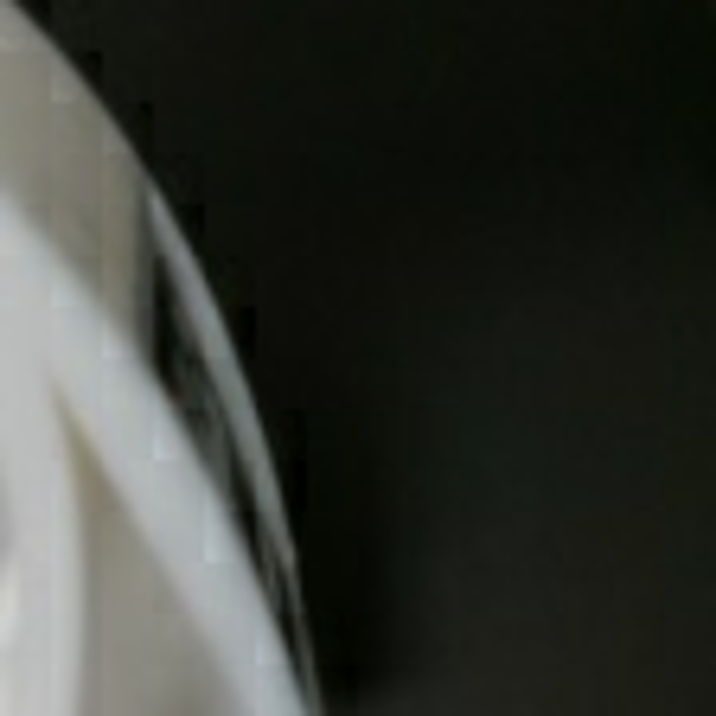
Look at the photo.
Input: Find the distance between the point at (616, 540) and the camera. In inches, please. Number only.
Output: 3.8
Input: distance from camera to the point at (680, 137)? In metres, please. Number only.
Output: 0.091
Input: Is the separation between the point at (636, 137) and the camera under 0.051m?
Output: no
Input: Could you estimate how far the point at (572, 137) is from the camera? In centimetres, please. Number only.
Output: 8.9
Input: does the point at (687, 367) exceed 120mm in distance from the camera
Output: no
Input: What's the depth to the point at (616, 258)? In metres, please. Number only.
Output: 0.092
